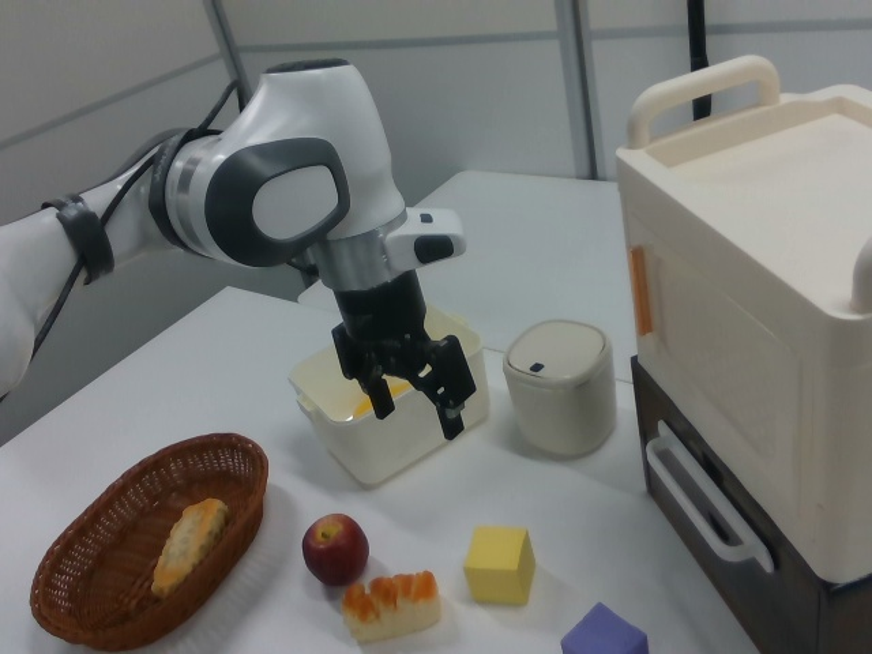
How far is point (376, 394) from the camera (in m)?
0.810
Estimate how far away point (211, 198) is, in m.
0.576
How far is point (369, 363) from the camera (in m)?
0.767
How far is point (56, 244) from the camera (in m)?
0.604
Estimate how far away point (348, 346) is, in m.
0.787
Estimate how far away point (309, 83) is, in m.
0.608
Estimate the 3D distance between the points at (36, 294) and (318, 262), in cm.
21.9
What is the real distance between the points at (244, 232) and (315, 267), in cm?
13.3
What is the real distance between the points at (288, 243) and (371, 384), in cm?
23.9
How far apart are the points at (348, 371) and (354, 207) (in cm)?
21.0
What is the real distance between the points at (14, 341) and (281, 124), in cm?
23.4
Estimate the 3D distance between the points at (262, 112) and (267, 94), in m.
0.017
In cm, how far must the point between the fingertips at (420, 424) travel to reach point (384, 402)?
4.6
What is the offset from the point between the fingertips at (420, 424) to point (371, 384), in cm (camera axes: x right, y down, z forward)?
-4.8, -3.8, 0.7
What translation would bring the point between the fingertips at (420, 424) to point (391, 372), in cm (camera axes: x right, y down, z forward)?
-2.6, -5.2, -3.4
